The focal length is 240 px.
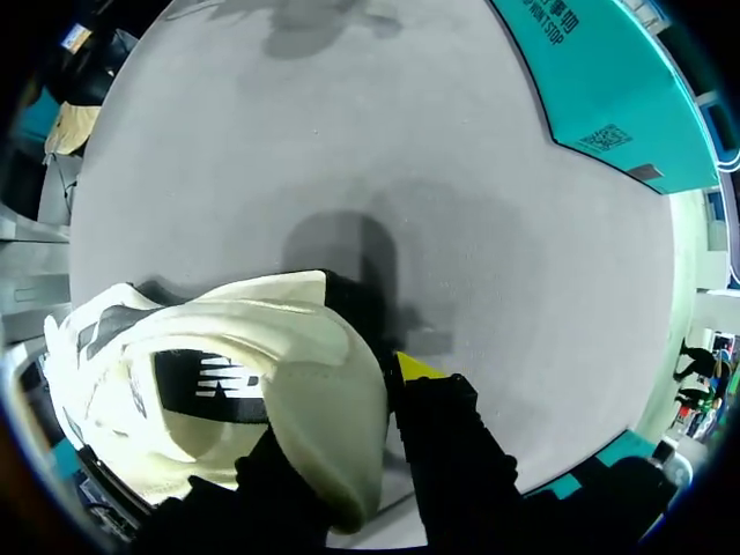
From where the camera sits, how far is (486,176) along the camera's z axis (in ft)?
0.492

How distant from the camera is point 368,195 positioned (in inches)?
5.84

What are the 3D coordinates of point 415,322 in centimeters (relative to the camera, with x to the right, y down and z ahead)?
(2.5, 3.5, 15.1)

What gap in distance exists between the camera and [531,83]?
0.149 meters

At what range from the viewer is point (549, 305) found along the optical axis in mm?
154

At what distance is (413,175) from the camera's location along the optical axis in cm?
14.9

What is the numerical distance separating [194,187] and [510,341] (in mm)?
264

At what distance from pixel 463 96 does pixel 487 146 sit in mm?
46

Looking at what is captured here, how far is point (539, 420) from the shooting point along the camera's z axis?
15.7 centimetres

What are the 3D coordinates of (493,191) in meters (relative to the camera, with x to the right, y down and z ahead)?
(0.081, -0.052, 0.150)

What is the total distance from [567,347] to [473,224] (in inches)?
5.54

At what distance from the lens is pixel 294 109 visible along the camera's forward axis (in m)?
0.145

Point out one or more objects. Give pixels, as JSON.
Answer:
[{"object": "heel collar", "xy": [313, 383]}]

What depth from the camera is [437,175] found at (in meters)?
0.149

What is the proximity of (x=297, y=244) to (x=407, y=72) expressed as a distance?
0.156m
